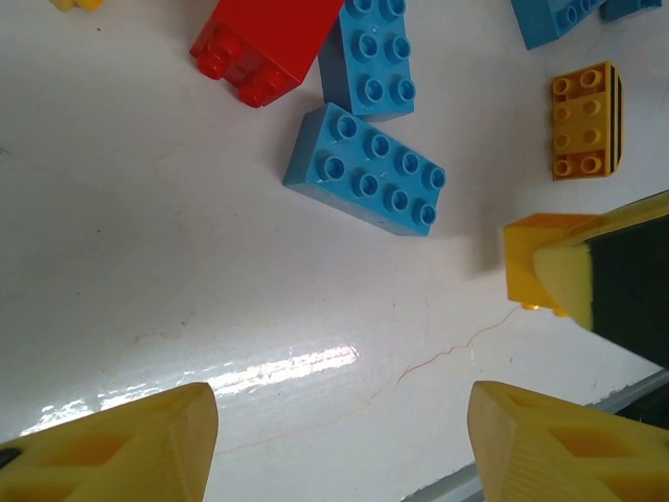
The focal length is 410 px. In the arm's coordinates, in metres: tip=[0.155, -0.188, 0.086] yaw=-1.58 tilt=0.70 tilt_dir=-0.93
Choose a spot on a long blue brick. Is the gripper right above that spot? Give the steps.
Long blue brick: pixel (545, 20)
Where the gripper would land: (234, 337)
Gap right in the image ≈ 0.169 m
Gap up in the image ≈ 0.152 m
Image right, in the arm's axes = (cos(yaw), sin(yaw)) = (cos(-1.58), sin(-1.58)) = (-0.009, -1.000)
Image up, in the arm's axes = (-sin(yaw), cos(yaw)) = (1.000, -0.009)
Move = gap right × image right + gap up × image up = 0.169 × (-0.009, -1.000) + 0.152 × (1.000, -0.009) = (0.150, -0.170) m
Goal = tip + move = (0.155, -0.188) + (0.150, -0.170) = (0.305, -0.358) m
Length of the move = √(0.150² + (-0.170)²) = 0.227 m
Lined up (within 0.02 m)? 0.227 ≥ 0.02, so no
